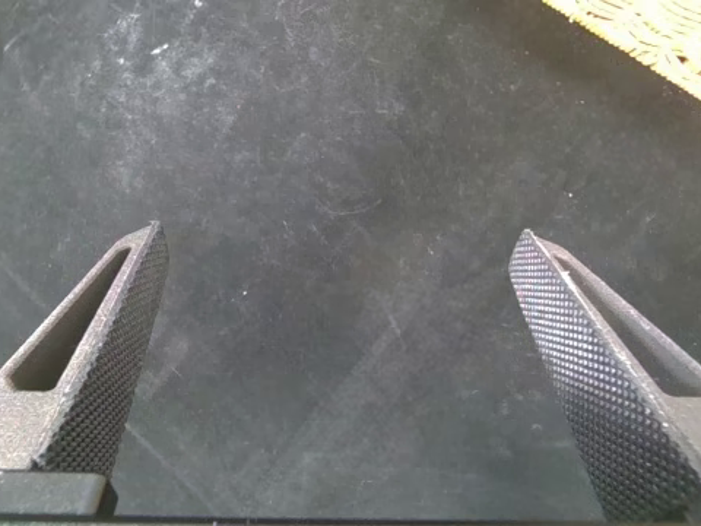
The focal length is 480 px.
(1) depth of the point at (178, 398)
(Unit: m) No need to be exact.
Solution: 0.27 m
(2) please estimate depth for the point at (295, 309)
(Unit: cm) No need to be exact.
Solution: 27 cm
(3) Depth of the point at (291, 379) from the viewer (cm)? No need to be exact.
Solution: 27 cm
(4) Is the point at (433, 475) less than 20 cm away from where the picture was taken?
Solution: Nope
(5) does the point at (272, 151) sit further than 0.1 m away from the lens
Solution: Yep
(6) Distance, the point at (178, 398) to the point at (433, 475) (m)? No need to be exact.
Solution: 0.15 m
